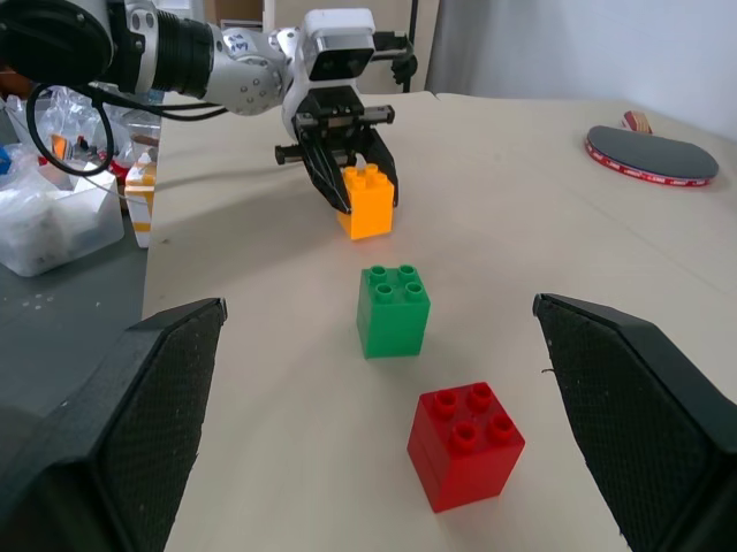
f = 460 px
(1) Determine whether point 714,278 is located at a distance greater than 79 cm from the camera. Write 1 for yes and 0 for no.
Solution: 0
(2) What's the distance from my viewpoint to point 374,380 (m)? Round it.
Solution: 0.24 m.
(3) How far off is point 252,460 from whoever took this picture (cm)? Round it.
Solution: 19 cm.
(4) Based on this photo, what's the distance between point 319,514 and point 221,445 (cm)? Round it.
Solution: 5 cm.
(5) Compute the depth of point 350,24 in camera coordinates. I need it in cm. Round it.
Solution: 30 cm.
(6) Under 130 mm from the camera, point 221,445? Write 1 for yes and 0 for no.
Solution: 0
